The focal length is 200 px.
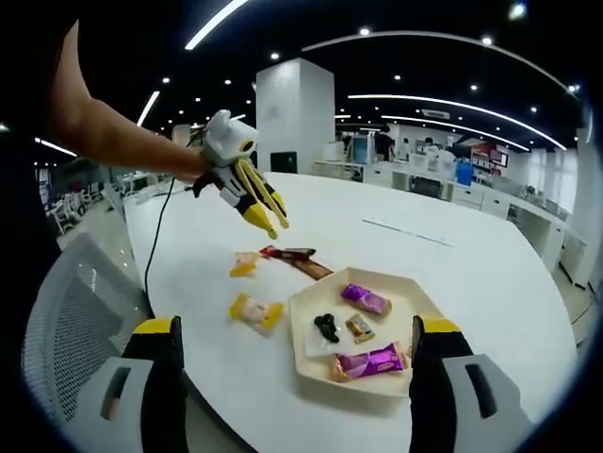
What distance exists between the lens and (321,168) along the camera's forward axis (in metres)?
3.00

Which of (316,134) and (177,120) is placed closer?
(316,134)

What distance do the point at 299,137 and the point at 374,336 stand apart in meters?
2.89

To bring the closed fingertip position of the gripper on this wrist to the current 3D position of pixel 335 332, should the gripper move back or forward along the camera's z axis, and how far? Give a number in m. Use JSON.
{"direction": "forward", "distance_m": 0.084}

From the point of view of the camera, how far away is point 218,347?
201 mm

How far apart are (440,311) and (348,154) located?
8.879 ft

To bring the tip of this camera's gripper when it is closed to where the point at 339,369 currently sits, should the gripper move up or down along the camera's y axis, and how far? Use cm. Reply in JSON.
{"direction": "down", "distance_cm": 8.6}

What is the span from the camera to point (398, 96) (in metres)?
3.52

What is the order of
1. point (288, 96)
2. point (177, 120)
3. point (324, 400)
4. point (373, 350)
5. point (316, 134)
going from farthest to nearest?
1. point (177, 120)
2. point (316, 134)
3. point (288, 96)
4. point (373, 350)
5. point (324, 400)

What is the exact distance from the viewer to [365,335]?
211 mm

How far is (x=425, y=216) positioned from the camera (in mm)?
637

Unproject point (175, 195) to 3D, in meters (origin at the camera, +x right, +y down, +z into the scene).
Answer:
(-0.734, -0.208, 1.010)

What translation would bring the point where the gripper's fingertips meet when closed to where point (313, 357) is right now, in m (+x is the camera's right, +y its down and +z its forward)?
(0.004, 0.081, 0.055)

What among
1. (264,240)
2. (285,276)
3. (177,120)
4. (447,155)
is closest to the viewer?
(285,276)

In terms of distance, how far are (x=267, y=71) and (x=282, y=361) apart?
3.77 m

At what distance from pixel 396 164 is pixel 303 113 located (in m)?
1.55

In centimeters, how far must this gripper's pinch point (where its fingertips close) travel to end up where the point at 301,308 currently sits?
13.8

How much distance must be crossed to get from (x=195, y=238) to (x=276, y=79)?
319.9cm

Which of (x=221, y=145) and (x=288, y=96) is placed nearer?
(x=221, y=145)

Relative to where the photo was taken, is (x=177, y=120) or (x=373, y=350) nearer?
(x=373, y=350)

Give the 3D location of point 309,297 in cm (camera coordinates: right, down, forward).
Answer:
(1.4, 9.4, 26.8)

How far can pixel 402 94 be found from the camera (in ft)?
11.20

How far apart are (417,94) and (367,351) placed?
205.48 inches

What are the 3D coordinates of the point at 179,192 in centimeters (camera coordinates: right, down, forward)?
(-74.7, -23.6, 106.8)

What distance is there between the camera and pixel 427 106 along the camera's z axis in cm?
386.6

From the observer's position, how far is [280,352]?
0.20m

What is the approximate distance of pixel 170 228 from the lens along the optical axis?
546 mm
